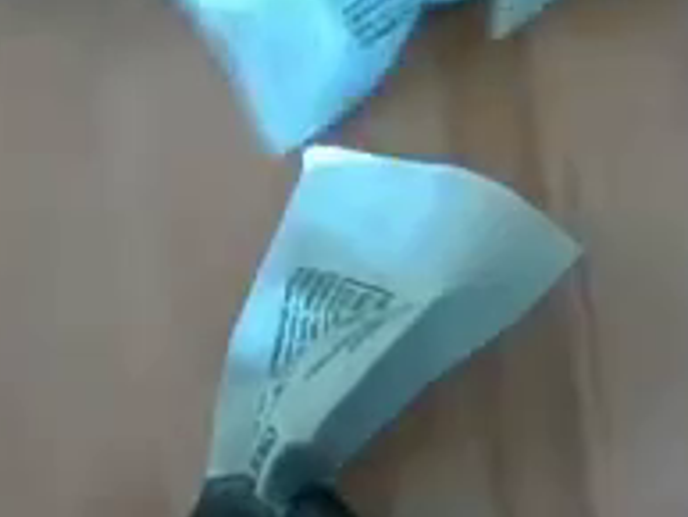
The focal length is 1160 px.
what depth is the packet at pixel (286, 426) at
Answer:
roughly 107 mm
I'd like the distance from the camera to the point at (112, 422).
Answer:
roughly 112 mm
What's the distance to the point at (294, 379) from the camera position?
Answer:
roughly 109 mm
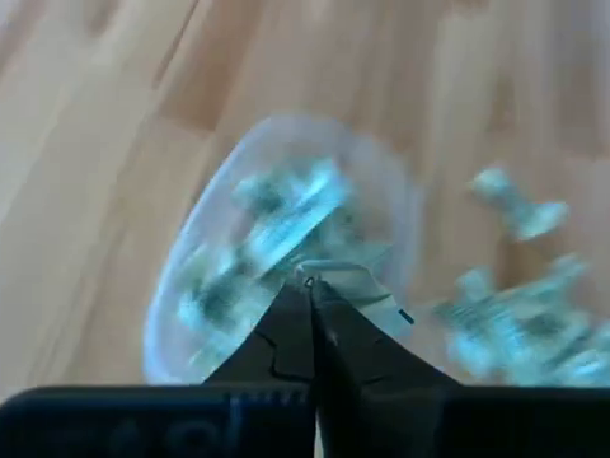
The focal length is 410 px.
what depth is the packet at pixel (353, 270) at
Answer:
roughly 213 mm
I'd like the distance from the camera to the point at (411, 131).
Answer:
roughly 283 mm
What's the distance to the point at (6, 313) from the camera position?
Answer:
roughly 192 mm
